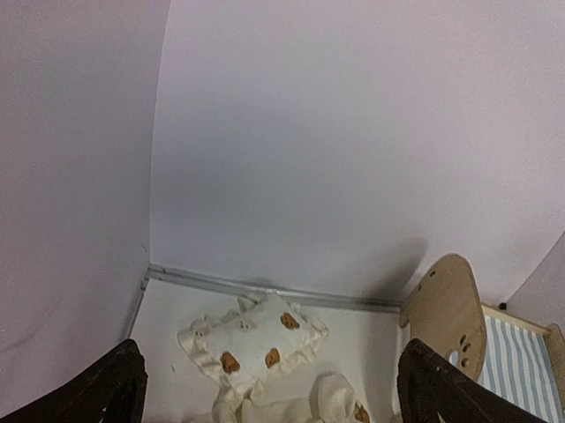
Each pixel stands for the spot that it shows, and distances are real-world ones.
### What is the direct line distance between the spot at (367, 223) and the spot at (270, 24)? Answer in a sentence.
The spot at (367, 223) and the spot at (270, 24) sit about 15.8 in from each other.

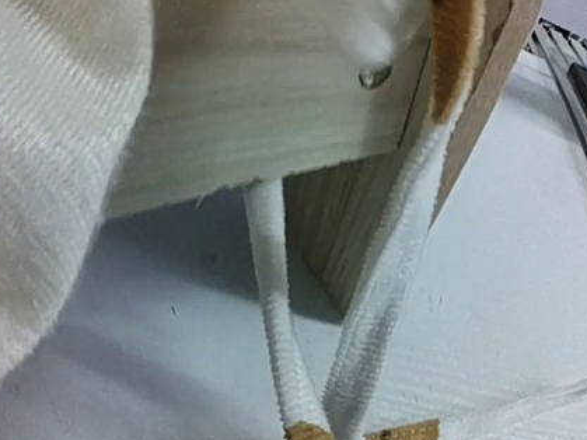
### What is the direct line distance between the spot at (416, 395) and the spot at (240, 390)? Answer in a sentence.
The spot at (416, 395) and the spot at (240, 390) sit about 2.4 in from each other.

